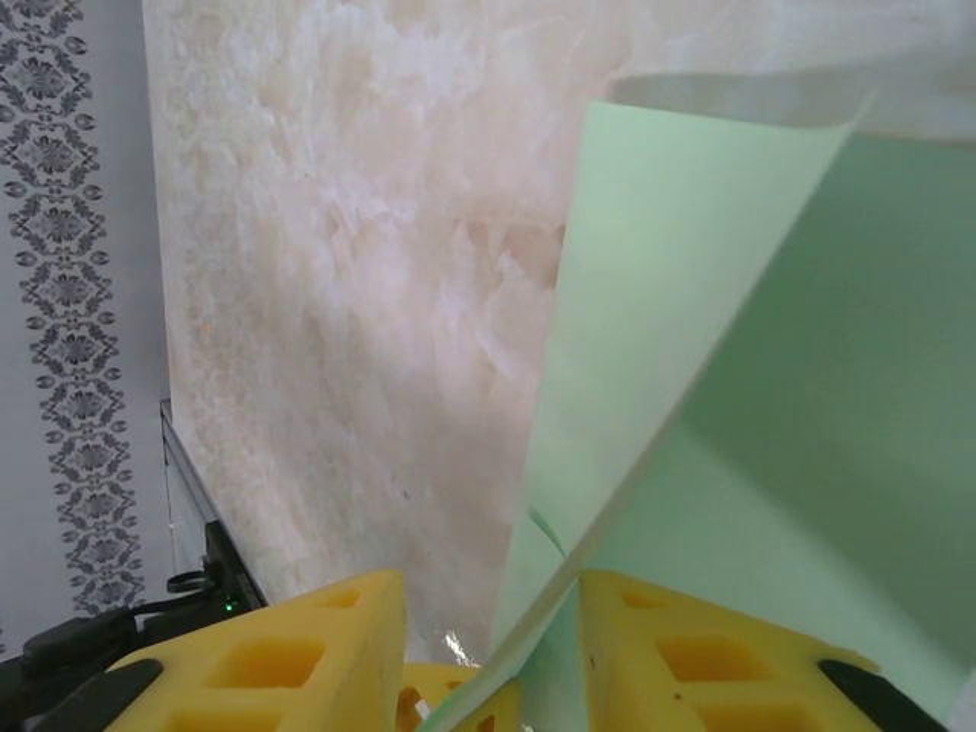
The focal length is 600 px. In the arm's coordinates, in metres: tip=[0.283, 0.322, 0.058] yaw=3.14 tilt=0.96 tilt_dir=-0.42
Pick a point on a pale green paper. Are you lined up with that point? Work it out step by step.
Pale green paper: at (687, 202)
Spot straight below the gripper: (677, 527)
Error right in the picture ≈ 0.002 m
Error up in the picture ≈ 0.064 m
Picture right, in the arm's axes = (cos(yaw), sin(yaw)) = (cos(3.14), sin(3.14)) = (-1.000, 0.002)
Picture up, in the arm's axes = (-sin(yaw), cos(yaw)) = (-0.002, -1.000)
Move = error right × picture right + error up × picture up = 0.002 × (-1.000, 0.002) + 0.064 × (-0.002, -1.000) = (-0.002, -0.064) m
New position = tip + move = (0.283, 0.322) + (-0.002, -0.064) = (0.281, 0.258) m
Distance to move = √((-0.002)² + (-0.064)²) = 0.064 m
Lined up (within 0.02 m)? 0.064 ≥ 0.02, so no
